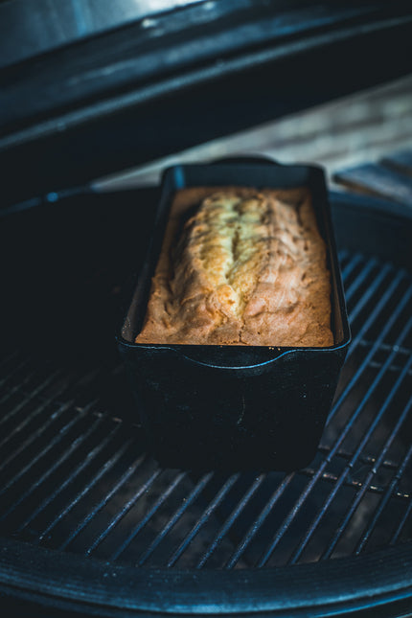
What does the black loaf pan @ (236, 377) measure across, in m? 0.142 meters.
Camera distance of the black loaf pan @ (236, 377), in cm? 37.5 centimeters.
